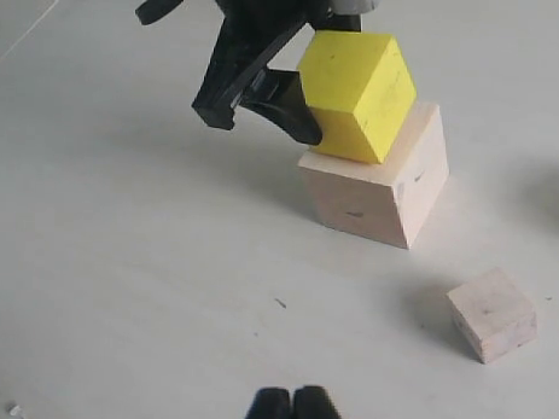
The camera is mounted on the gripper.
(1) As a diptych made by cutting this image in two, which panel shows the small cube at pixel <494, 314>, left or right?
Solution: right
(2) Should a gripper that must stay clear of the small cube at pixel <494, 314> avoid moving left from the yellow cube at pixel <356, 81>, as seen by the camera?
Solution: no
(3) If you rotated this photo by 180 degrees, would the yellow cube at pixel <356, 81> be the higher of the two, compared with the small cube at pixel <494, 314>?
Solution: no
